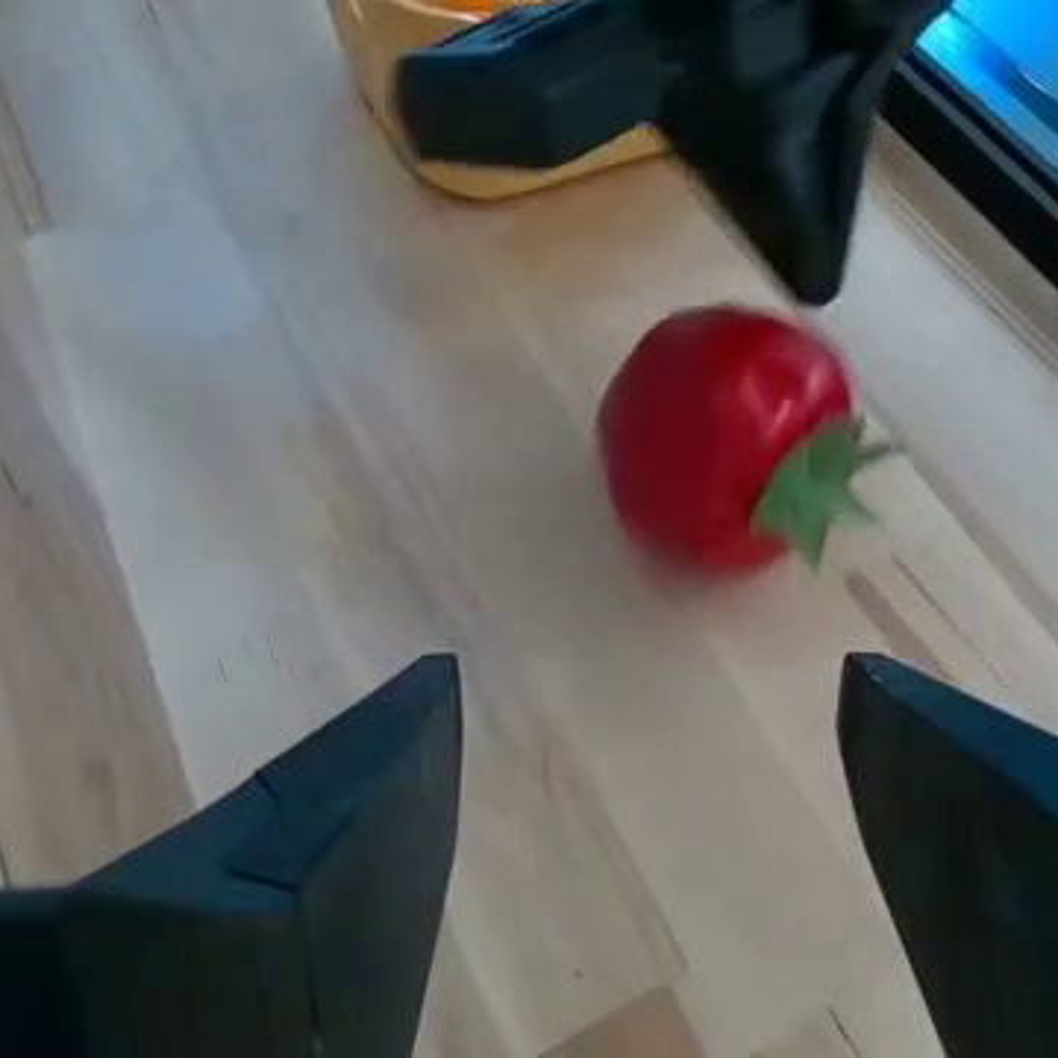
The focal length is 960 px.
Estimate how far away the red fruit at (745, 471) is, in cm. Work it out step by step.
True span ≈ 6.4 cm
Edge pixels: (745, 310), (745, 571)
Span in pixels = 571 − 310 = 261 px
Depth = focal length × true span ÷ span in pixels = 960 × 6.4 ÷ 261 = 23.5 cm
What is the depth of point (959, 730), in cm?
8.4
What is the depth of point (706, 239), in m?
0.338
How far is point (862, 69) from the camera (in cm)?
22.8
